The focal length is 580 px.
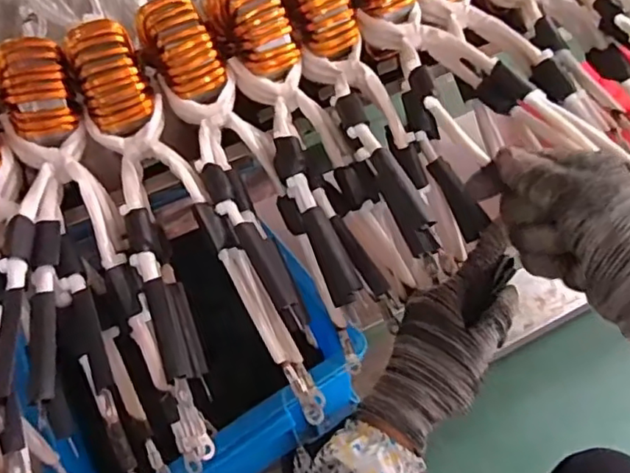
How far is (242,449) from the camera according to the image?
2.016ft

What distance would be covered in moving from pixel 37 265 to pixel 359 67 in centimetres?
24.7

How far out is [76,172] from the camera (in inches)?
14.28

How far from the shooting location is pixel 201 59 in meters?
0.39

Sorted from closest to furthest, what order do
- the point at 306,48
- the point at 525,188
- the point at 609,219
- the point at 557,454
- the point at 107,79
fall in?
the point at 609,219
the point at 525,188
the point at 107,79
the point at 306,48
the point at 557,454

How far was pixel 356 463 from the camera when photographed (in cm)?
35.3

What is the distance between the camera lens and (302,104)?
1.320 feet

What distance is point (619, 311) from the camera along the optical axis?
0.30 m

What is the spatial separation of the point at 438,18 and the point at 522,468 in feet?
3.26

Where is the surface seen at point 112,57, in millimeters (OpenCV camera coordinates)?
(-132, -116, 374)

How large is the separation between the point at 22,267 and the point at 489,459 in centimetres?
108.0

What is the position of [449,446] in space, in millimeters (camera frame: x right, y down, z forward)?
(269, 420, 1185)

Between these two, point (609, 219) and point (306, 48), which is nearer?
point (609, 219)

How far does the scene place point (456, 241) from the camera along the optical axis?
0.44 meters

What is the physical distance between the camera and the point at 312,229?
0.37m

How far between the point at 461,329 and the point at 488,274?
4.2 cm

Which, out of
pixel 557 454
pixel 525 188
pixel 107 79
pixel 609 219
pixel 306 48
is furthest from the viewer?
pixel 557 454

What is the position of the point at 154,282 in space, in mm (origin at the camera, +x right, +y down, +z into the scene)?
(-93, 27, 341)

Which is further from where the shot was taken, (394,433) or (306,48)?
(306,48)

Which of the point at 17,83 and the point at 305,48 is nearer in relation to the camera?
the point at 17,83

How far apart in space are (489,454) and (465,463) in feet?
0.17

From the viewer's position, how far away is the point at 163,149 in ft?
1.22

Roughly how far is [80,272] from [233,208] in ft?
0.32
